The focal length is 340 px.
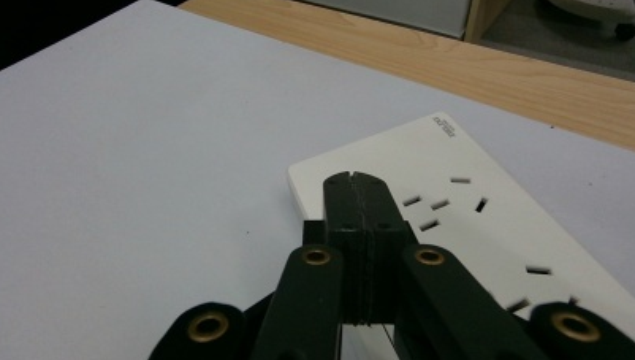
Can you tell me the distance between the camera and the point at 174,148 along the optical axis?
0.21 meters

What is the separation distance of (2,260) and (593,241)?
280 millimetres

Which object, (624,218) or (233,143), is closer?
(624,218)

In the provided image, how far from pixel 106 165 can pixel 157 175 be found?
38 mm

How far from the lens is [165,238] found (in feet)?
0.56

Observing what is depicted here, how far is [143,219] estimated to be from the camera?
181mm

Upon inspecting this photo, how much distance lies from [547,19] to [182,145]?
167.1 cm

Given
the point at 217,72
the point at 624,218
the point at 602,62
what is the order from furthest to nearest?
1. the point at 602,62
2. the point at 217,72
3. the point at 624,218

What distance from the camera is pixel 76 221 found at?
186 mm

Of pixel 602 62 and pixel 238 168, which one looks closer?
pixel 238 168

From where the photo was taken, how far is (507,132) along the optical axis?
0.19 meters

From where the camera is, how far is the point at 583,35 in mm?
1288

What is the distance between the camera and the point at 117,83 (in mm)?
270

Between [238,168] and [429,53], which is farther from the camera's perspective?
[429,53]

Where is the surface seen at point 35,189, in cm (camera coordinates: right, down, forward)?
(-16.9, 0.6, 20.5)

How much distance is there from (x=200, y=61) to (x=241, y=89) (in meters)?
0.06

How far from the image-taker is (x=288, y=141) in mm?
205

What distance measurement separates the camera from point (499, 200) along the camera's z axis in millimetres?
134

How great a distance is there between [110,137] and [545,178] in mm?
259

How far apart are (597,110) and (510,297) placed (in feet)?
0.60

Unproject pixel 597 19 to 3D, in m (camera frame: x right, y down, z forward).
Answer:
(1.034, -0.590, 1.251)

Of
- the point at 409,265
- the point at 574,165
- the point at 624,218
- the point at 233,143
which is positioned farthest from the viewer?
the point at 233,143

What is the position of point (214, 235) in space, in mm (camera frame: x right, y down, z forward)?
(-51, 27, 170)
